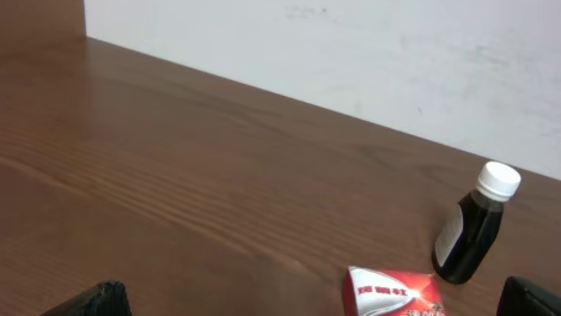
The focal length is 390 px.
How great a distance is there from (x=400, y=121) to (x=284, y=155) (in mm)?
214

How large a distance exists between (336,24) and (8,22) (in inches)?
18.27

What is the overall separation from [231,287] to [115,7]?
55.5 centimetres

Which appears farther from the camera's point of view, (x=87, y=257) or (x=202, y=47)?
(x=202, y=47)

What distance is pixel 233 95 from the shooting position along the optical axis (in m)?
0.60

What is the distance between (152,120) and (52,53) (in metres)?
0.26

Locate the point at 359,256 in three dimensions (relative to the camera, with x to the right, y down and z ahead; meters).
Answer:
(0.073, 0.091, 0.353)

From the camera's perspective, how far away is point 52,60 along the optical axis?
0.60m

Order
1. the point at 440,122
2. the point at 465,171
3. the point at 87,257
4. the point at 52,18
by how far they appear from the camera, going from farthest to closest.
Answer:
the point at 52,18
the point at 440,122
the point at 465,171
the point at 87,257

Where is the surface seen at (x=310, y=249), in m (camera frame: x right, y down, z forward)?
(0.027, 0.083, 0.351)

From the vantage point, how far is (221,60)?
0.64 m

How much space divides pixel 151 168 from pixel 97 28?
40.7cm

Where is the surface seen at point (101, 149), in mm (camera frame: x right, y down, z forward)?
(-193, -10, 431)

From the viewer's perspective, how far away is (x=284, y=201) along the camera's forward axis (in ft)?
1.33

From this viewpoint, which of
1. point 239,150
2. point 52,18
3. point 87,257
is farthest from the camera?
point 52,18

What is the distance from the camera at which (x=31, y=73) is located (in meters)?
0.56

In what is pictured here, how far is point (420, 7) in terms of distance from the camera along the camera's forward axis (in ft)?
1.67

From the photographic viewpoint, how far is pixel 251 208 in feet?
1.26

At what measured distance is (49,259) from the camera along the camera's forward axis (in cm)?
29.9

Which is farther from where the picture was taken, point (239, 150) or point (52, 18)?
point (52, 18)

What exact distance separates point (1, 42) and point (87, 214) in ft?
1.26

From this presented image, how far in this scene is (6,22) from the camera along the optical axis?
1.862 feet

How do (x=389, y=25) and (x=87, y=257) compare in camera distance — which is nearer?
(x=87, y=257)
